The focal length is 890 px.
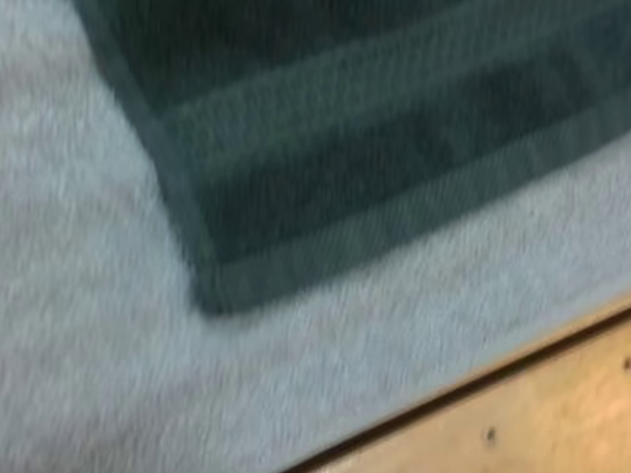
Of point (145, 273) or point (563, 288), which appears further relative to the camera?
point (563, 288)

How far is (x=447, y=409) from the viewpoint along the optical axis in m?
0.344

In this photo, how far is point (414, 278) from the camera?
0.347 metres

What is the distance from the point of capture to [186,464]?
0.317m

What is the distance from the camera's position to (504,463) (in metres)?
0.350

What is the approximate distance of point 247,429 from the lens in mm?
324

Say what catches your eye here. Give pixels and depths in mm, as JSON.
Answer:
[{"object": "desk", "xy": [552, 448], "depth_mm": 357}]

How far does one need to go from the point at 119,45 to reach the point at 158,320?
3.75 inches

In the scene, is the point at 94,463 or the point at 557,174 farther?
the point at 557,174

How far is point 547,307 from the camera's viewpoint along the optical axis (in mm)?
365

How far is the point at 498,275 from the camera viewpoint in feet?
1.176

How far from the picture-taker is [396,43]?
0.347 metres

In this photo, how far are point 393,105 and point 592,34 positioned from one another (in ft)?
0.319

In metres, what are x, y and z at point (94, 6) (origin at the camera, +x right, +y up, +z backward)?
(-0.074, 0.077, -0.309)

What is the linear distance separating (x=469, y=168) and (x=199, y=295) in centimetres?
11.9

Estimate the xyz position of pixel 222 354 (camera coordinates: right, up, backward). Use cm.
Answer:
(-3.3, -4.2, -32.3)

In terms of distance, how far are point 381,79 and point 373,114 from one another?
15mm

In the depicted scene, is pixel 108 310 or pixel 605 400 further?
pixel 605 400
